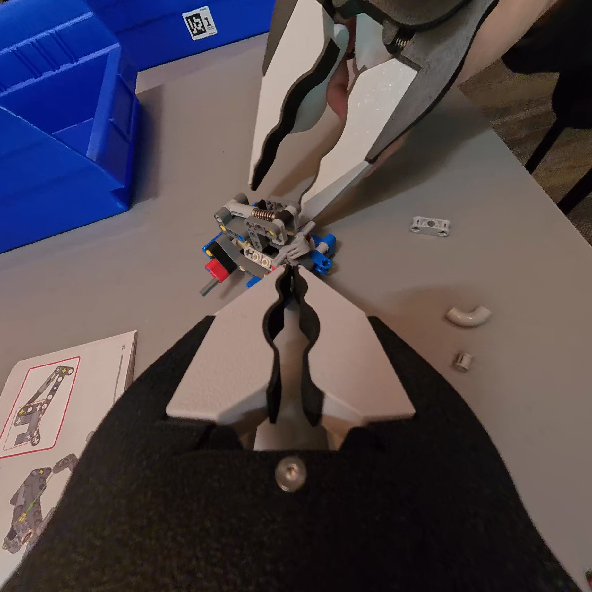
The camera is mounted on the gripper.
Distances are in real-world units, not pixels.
Query: From point column 411, row 93, how far is point column 466, row 117? Roughly is fine.
Result: Approx. 13 centimeters
Query: Measure point column 365, row 210 to point column 476, row 429, straight line. Roughly is fine.
Result: Approx. 16 centimeters
Query: Which is nearer to us in this shot, point column 66, row 76 or point column 411, row 93?
Result: Point column 411, row 93
Query: Which one is more in the foreground, point column 365, row 210 or point column 476, row 429?
Result: Point column 476, row 429
Query: what is distance of point column 544, row 333 to the camera
Roughly is fine.
Result: Approx. 14 centimeters
Query: Depth check: is point column 466, row 117 in front of point column 346, row 3 from the camera's point of view? Write 1 for yes and 0 for no.
Result: 0
Query: Between point column 544, row 333 and point column 346, row 3, what's the distance? Roughly is fine.
Result: Approx. 19 centimeters
